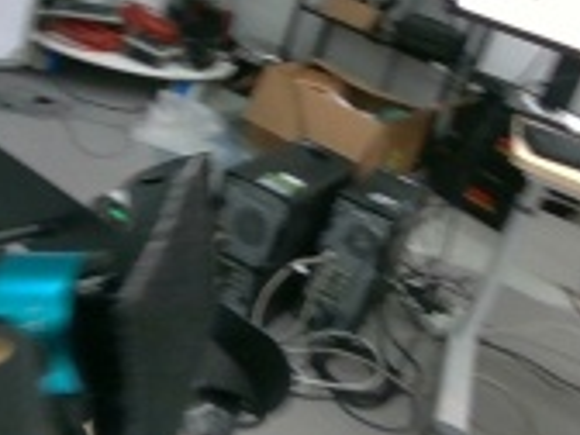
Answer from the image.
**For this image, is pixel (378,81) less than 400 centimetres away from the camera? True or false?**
true

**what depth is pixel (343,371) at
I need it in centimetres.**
167.9 centimetres

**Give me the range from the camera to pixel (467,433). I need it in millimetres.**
1634 millimetres

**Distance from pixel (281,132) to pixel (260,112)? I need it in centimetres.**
12.1 centimetres

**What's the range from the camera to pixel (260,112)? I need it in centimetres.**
269.6 centimetres

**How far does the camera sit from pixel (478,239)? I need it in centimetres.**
264.0 centimetres

